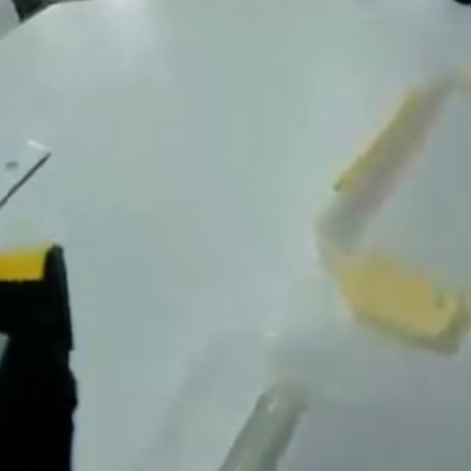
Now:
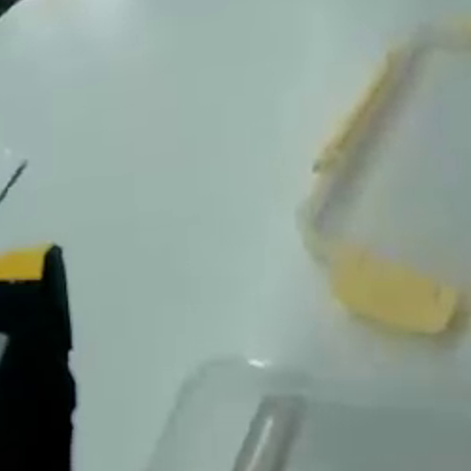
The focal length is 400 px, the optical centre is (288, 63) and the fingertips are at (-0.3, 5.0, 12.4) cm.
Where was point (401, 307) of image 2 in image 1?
[405, 308]
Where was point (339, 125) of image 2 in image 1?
[359, 152]
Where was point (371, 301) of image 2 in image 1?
[377, 303]
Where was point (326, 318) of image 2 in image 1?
[333, 317]
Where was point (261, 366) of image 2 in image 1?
[267, 358]
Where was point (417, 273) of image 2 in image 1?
[423, 279]
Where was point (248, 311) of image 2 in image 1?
[259, 306]
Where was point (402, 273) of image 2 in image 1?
[410, 278]
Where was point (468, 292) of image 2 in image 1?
[468, 299]
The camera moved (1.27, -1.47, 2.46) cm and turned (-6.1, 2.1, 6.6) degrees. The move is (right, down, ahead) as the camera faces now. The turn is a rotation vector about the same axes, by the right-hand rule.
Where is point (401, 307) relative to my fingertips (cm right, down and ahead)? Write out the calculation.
In image 1: (405, 308)
Lens distortion: large, but it has little effect on this depth
Without the rotation = (405, 308) rotated by (6.1, -2.1, -6.6) degrees = (407, 238)
Shift in y = 238 − 307 = -69 px
Pixels from centre = 238 − 63 = 175 px
Depth = (focal length × move down − pixels from centre × move ahead) / shift = (400 × (-1.47) − 175 × 2.46) / (-69) = (-588 − 430.5) / (-69) = -1018.5 / (-69) = 14.8 cm
Right of the camera ≈ 5.0 cm
Down from the camera ≈ 10.8 cm
Offset = (right, down, depth) − fingertips = (5.0, 10.8, 14.8) − (-0.3, 5.0, 12.4) = (5.3, 5.8, 2.4) cm
Between the fingers? no
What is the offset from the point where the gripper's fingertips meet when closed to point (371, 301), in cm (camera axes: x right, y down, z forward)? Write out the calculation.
In image 1: (377, 303)
Lens distortion: large, but it has little effect on this depth
Without the rotation = (377, 303) rotated by (6.1, -2.1, -6.6) degrees = (380, 237)
Shift in y = 237 − 301 = -64 px
Pixels from centre = 237 − 63 = 174 px
Depth = (focal length × move down − pixels from centre × move ahead) / shift = (400 × (-1.47) − 174 × 2.46) / (-64) = (-588 − 428.04) / (-64) = -1016.04 / (-64) = 15.9 cm
Right of the camera ≈ 3.9 cm
Down from the camera ≈ 11.1 cm
Offset = (right, down, depth) − fingertips = (3.9, 11.1, 15.9) − (-0.3, 5.0, 12.4) = (4.2, 6.1, 3.5) cm
Between the fingers? no
